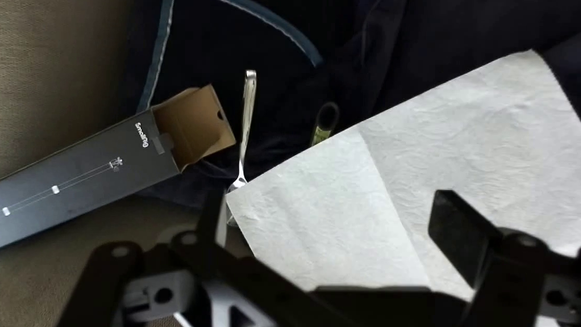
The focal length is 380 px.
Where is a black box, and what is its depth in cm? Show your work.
Pixel: (139, 152)
Opposite edges: (54, 153), (83, 213)
Size in pixels = sqrt((83 - 54)**2 + (213 - 153)**2) = 67 px
True size ~ 8.7 cm
Depth = focal length * true size / size in pixels = 380 * 8.7 / 67 = 49.3 cm
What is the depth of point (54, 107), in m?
0.60
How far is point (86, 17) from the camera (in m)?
0.60
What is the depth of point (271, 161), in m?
0.49
